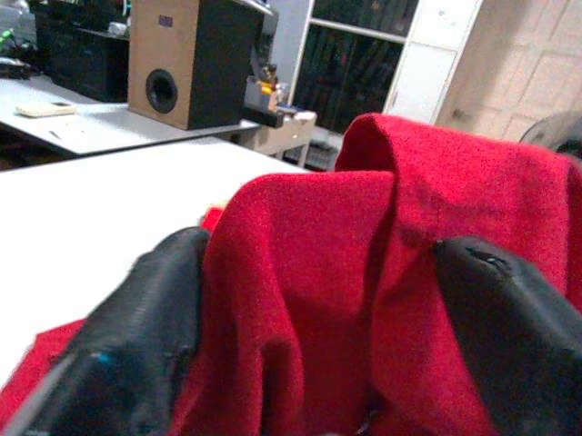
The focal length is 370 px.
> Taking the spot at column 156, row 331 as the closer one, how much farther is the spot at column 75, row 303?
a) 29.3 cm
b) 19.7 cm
a
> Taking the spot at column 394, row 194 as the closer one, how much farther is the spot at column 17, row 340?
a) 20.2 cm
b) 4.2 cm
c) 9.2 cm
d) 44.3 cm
a
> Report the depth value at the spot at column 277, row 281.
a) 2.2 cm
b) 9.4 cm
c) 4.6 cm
b
